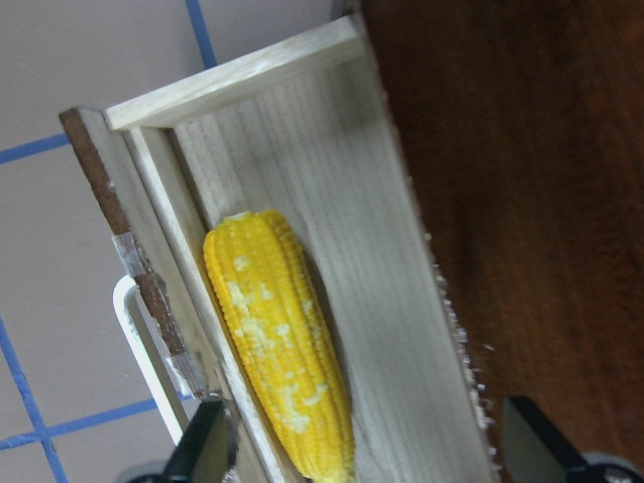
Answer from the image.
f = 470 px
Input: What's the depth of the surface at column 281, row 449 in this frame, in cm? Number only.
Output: 26.2
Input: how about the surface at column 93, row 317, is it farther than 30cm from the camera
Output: yep
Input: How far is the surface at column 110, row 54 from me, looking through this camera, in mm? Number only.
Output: 377
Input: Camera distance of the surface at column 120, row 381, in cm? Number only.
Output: 42.2
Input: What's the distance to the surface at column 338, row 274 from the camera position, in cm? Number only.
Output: 28.6
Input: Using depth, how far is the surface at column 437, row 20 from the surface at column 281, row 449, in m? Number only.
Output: 0.228
